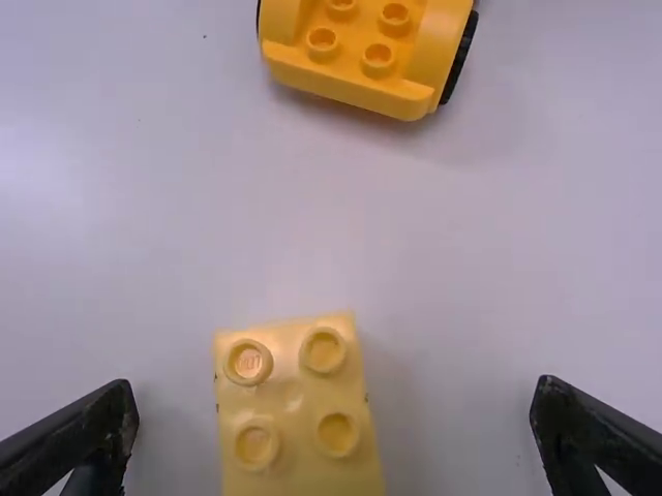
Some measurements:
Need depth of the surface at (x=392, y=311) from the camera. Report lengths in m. approximately 0.111 metres
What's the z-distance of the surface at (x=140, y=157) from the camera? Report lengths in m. approximately 0.125 metres
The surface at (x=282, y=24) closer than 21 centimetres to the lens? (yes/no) yes
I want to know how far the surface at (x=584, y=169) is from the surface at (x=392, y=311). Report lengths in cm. approximately 7.6 centimetres
